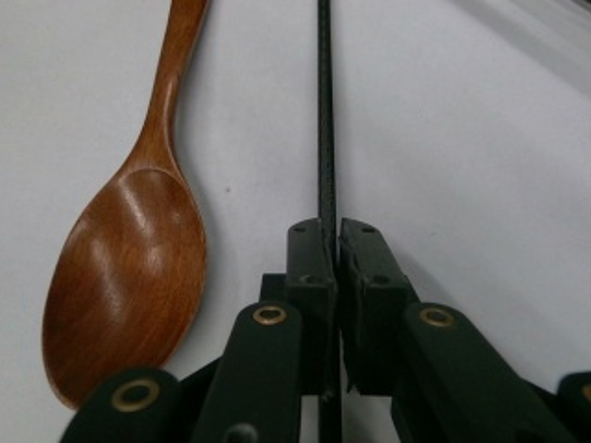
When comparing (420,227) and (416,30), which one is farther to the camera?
(416,30)

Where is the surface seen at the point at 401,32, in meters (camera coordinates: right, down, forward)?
(0.037, -0.066, 0.140)

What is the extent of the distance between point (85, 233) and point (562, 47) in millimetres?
162

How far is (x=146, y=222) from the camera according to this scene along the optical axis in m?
0.111

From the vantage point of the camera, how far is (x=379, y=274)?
0.250 feet

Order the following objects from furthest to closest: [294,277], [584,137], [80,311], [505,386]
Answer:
[584,137], [80,311], [294,277], [505,386]

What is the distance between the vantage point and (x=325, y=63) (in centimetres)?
13.5

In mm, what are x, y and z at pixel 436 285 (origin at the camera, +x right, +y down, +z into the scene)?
(39, 18, 112)

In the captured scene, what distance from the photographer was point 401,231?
0.386ft

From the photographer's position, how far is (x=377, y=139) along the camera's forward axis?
127mm

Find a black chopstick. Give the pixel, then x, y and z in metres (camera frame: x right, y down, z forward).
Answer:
[324, 111], at (0.009, -0.035, 0.129)

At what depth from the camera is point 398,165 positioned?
0.124 m

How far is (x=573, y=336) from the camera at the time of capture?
0.107 m

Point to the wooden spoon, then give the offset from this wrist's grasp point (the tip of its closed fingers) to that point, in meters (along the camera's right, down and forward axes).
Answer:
[133,250], offset (-0.051, -0.001, -0.004)

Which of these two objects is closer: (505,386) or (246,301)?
(505,386)

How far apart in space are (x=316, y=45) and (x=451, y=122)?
5.3 cm

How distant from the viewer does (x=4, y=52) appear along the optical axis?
146mm

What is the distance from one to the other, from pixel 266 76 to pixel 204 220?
55 millimetres

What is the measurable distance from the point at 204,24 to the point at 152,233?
84 millimetres
